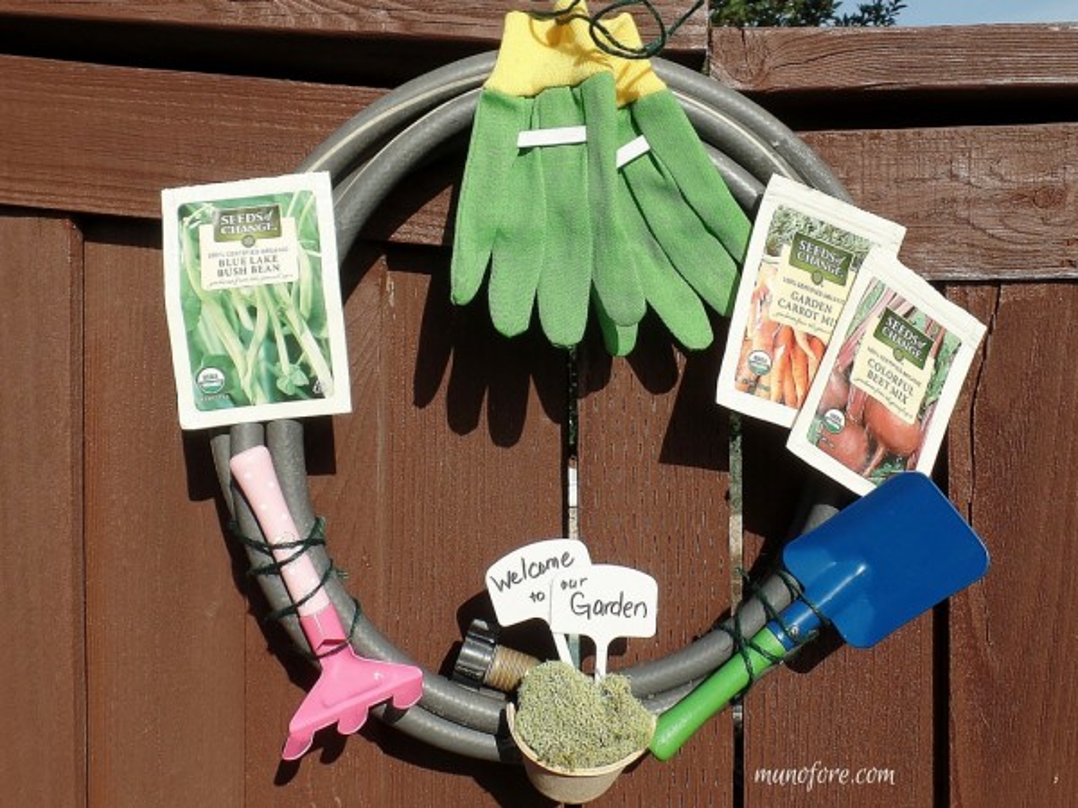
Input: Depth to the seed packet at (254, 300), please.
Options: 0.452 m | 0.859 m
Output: 0.859 m
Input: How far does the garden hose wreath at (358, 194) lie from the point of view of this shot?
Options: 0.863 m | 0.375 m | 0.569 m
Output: 0.863 m
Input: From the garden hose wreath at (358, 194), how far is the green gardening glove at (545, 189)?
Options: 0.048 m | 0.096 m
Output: 0.096 m
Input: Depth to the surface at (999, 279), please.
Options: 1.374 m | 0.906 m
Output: 0.906 m
